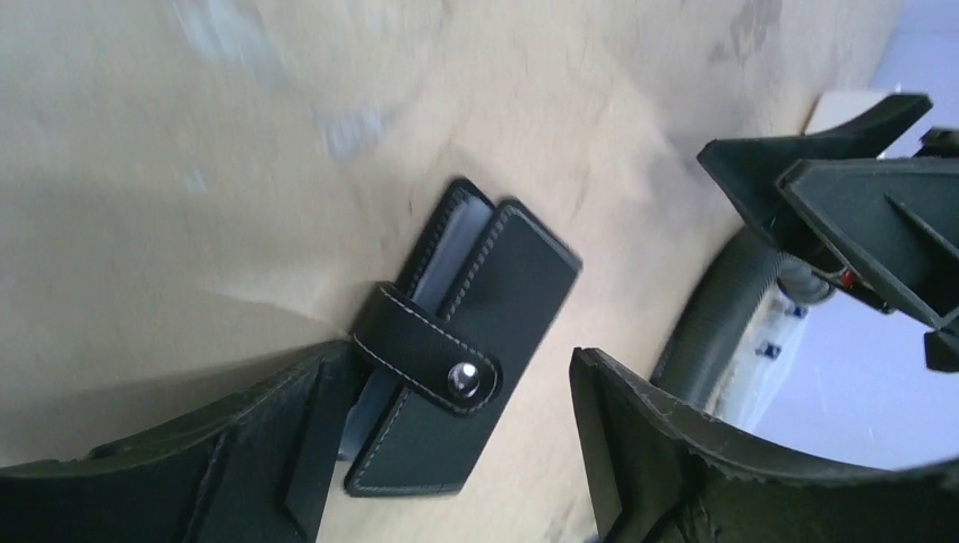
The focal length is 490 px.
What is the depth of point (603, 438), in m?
0.113
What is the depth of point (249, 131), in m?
0.113
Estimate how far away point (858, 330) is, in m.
0.719
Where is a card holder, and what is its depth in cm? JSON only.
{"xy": [450, 327], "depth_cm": 16.0}
